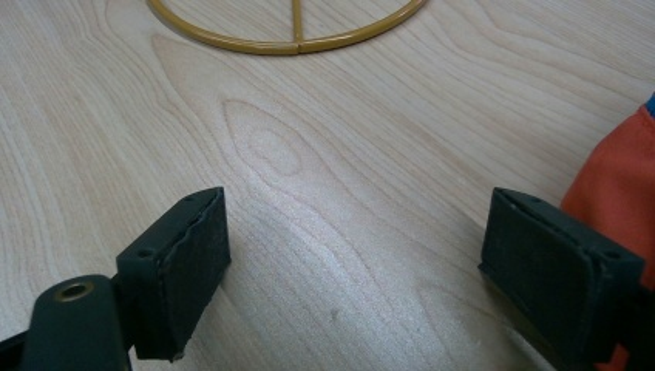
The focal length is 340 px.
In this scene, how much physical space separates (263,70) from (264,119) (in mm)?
28

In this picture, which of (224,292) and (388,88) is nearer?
(224,292)

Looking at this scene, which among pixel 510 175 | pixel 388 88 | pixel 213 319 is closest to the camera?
pixel 213 319

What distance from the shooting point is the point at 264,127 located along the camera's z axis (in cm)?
12.8

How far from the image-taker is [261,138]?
0.126m

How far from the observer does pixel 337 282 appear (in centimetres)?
9.9

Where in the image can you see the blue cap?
(617, 178)

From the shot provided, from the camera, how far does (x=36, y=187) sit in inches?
4.62

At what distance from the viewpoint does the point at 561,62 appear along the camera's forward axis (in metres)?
0.144

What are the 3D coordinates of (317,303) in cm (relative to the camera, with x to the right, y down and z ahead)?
(-0.3, 3.4, 9.6)

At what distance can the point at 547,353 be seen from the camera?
90 mm

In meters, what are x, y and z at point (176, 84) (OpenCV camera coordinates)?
(-0.063, -0.042, 0.141)

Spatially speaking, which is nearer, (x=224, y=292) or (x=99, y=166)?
(x=224, y=292)

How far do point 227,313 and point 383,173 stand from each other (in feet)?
0.218

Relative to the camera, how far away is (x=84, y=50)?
0.500ft

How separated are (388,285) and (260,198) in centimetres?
5.0

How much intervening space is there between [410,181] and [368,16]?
92 millimetres

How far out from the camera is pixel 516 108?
13.2 centimetres
